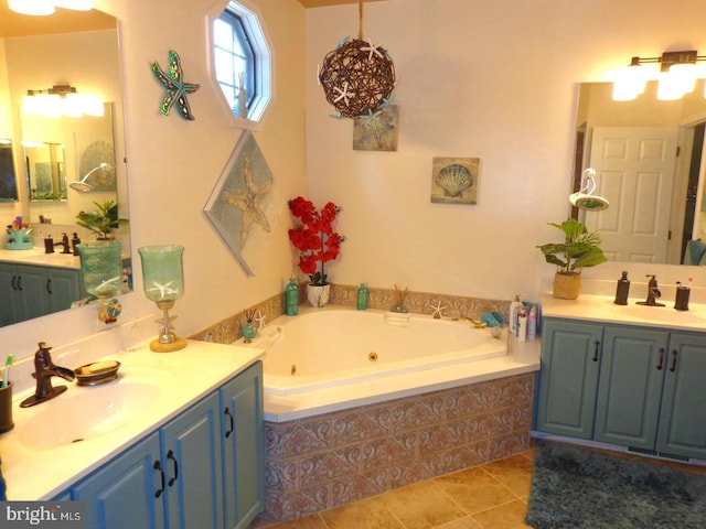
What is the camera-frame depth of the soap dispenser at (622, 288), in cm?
317.2
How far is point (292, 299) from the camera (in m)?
3.596
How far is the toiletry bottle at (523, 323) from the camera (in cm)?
326.6
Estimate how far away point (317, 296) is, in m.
3.811
